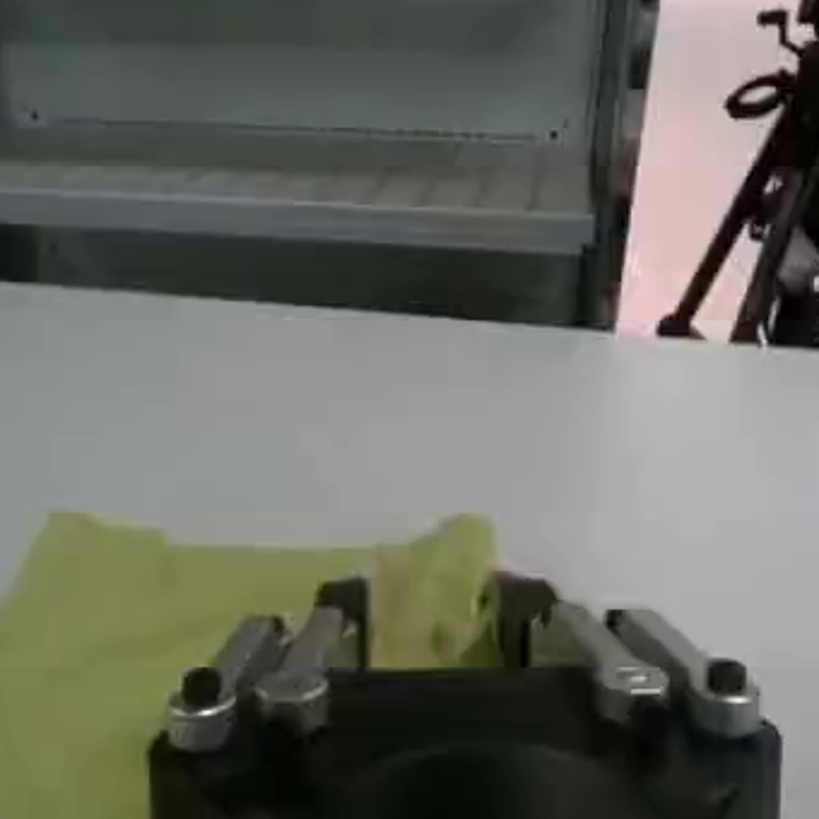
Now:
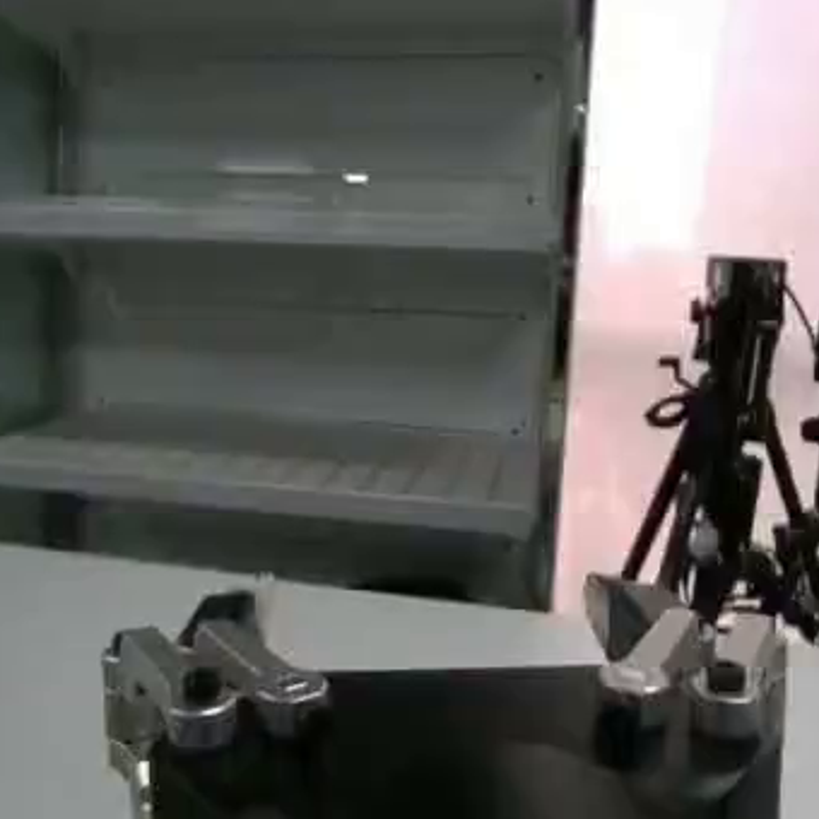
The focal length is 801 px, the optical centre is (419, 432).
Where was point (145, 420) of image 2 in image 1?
[92, 137]
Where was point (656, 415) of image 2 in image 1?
[740, 103]
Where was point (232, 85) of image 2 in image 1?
out of view
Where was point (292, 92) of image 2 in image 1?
out of view
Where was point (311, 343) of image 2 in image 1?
[292, 24]
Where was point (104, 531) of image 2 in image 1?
[65, 280]
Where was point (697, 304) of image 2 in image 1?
out of view
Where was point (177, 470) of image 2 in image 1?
[130, 191]
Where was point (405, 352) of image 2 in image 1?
[414, 31]
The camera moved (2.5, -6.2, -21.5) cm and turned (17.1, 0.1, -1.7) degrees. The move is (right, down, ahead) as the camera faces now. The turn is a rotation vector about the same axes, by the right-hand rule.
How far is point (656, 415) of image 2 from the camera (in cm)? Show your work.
Match in image 1: (740, 103)
Lens distortion: small
Without the rotation = (740, 103) rotated by (-17.1, -0.1, 1.7) degrees = (722, 367)
Disparity in x = 722 - 656 = 66 px
Pixels from centre = 722 - 419 = 303 px
Depth = (focal length · move right - pixels from centre · move ahead) / disparity = (801 · 2.5 - 303 · (-21.5)) / 66 = (2002.5 - (-6514.5)) / 66 = 8517 / 66 = 129.0 cm
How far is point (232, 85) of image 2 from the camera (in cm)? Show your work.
Match in image 1: out of view, so can't triangulate
Depth by eye ≈ 138.7 cm
